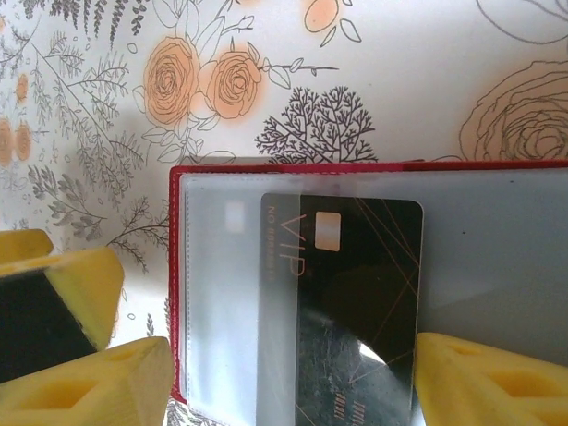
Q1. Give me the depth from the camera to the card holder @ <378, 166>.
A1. 4.1 inches

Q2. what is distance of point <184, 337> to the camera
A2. 6.0 inches

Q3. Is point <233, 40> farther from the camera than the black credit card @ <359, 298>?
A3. yes

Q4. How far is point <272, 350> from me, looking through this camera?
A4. 4.8 inches

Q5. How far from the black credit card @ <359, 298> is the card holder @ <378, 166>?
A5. 1.5 inches

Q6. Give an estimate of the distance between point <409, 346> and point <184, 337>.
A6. 3.9 inches

